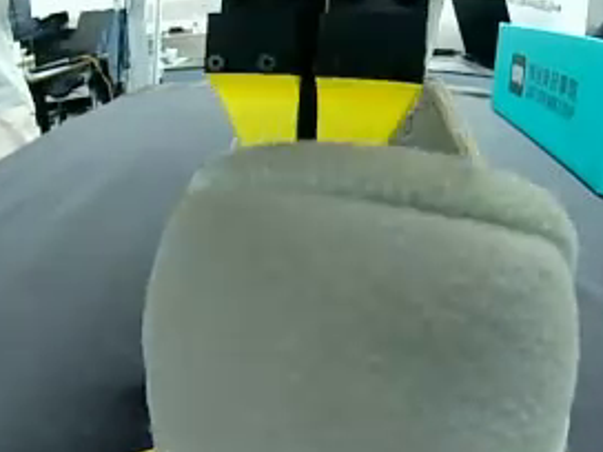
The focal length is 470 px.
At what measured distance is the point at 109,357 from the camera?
186 millimetres

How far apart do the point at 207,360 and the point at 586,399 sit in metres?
0.169

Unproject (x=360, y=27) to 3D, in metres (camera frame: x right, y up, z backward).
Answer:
(0.010, 0.038, -0.083)

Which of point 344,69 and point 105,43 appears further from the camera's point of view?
point 105,43

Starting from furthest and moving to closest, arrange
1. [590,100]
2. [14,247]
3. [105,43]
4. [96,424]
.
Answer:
[105,43] > [590,100] > [14,247] > [96,424]

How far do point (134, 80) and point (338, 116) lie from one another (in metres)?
2.295

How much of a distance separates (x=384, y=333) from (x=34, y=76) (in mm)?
2110

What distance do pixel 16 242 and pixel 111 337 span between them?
0.513 ft

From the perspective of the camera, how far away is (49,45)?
3.335 m

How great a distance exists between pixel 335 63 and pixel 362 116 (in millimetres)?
12

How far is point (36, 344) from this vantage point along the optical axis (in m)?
0.193

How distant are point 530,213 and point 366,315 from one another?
0.023 m

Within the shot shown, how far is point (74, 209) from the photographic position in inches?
13.29

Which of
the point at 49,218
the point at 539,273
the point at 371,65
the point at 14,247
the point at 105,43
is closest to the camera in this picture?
the point at 539,273

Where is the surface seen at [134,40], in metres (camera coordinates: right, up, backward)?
(-0.798, 0.879, -1.982)

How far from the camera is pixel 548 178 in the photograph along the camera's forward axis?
389mm

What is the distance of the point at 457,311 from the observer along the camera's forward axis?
0.047 meters

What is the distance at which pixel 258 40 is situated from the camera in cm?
8.8

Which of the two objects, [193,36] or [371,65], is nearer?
[371,65]

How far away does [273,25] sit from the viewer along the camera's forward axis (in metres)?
0.086

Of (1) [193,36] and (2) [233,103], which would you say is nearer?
(2) [233,103]

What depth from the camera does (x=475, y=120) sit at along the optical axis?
1.951 ft

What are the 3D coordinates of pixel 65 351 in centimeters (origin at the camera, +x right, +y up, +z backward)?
(-11.0, -5.4, -19.0)
